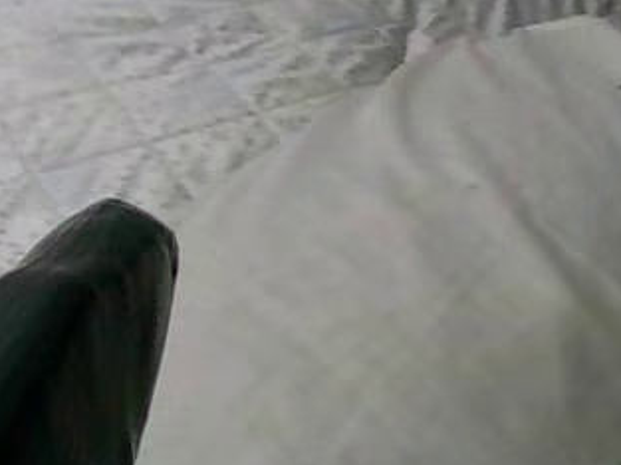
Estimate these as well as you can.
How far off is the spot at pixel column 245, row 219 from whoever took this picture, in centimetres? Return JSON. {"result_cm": 40.1}
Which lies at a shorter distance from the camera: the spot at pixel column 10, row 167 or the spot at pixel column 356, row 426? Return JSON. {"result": "spot at pixel column 356, row 426"}
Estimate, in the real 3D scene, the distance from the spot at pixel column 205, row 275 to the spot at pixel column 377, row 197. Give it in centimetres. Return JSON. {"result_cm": 9.2}
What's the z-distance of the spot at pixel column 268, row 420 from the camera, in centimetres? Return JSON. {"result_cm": 30.6}
